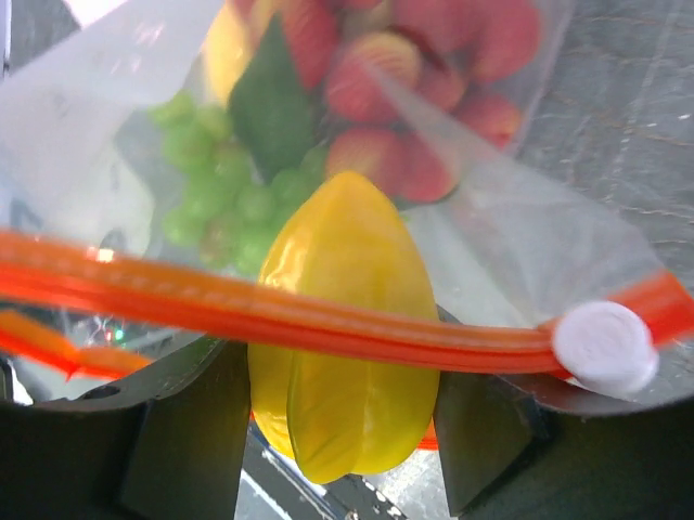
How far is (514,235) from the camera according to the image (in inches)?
9.92

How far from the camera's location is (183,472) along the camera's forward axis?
78mm

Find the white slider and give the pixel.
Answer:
[603, 347]

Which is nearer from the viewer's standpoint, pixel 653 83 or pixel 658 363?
pixel 653 83

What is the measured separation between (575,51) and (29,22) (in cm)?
50.6

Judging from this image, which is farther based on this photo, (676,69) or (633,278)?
(633,278)

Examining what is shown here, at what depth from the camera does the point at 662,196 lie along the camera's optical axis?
21.3cm

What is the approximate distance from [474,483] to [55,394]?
26.48 inches

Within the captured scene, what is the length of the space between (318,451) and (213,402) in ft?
0.100

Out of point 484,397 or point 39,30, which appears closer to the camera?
point 484,397

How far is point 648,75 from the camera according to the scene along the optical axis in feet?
0.667

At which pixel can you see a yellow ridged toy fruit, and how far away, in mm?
(345, 406), 106 mm

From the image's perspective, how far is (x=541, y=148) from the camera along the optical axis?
234mm

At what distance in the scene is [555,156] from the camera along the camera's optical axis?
0.232 m

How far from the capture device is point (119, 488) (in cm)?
6.0

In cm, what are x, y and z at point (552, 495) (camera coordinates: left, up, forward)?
(-3.1, -3.6, 6.4)

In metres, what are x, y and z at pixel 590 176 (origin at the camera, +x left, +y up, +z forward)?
(-0.131, 0.046, 0.226)

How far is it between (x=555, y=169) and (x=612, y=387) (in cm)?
18.1

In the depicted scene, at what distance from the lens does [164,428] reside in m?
0.070
